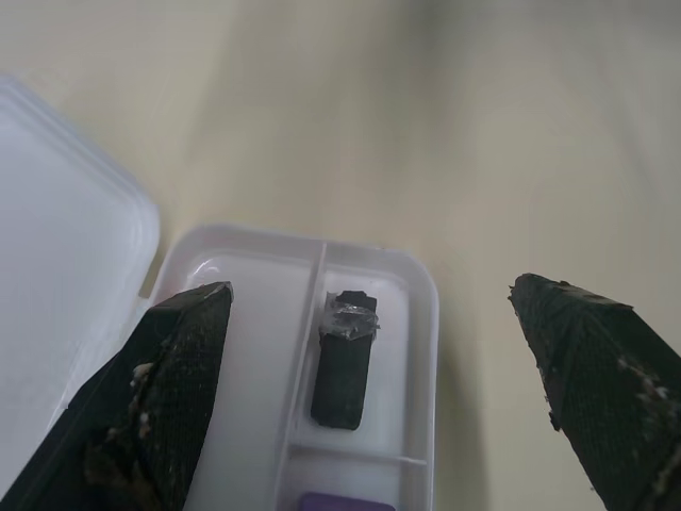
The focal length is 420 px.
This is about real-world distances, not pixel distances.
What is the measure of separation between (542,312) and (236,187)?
0.400 feet

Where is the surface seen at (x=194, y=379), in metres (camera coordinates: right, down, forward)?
(-0.027, 0.022, 0.078)

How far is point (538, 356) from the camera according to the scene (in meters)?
0.089

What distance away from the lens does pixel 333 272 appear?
0.149 metres

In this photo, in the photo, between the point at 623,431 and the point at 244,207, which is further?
the point at 244,207

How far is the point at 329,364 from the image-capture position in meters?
0.124

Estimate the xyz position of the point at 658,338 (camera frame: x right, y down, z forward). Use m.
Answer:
(0.051, 0.013, 0.068)

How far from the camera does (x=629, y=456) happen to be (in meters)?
0.064

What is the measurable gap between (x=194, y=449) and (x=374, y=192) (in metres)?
0.119

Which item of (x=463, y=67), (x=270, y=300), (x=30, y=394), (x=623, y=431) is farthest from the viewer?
(x=463, y=67)

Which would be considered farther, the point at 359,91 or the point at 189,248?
the point at 359,91

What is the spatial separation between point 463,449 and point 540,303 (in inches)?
2.39

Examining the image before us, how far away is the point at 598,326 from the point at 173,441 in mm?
73

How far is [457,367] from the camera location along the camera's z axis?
13.9 cm

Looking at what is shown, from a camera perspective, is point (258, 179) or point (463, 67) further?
point (463, 67)

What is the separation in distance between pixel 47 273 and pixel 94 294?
14 mm

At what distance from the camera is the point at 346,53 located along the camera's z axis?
0.211 m

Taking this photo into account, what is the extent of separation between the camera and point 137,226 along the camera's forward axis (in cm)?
13.1

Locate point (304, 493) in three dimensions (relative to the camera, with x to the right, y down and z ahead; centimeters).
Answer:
(-1.0, 6.4, 11.6)

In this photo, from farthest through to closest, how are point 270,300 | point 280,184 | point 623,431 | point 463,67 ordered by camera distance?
point 463,67, point 280,184, point 270,300, point 623,431

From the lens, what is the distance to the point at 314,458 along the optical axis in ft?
0.397

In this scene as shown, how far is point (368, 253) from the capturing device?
14.9 cm

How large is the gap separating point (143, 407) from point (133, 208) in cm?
9.0
